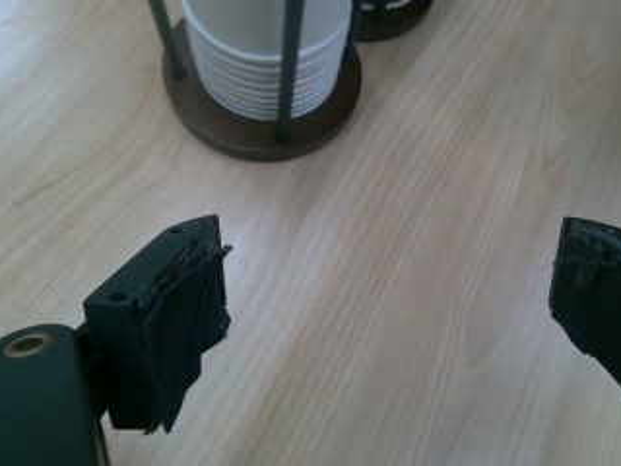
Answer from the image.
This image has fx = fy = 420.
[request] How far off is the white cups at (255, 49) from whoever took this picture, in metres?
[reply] 0.175
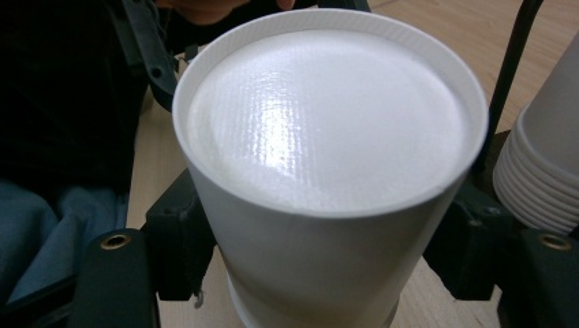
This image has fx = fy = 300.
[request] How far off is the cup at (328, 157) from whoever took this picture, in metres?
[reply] 0.058
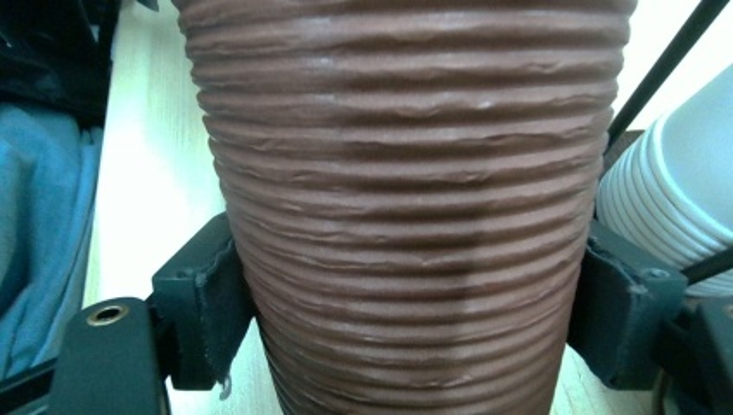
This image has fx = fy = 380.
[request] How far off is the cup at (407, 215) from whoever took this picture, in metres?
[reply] 0.048
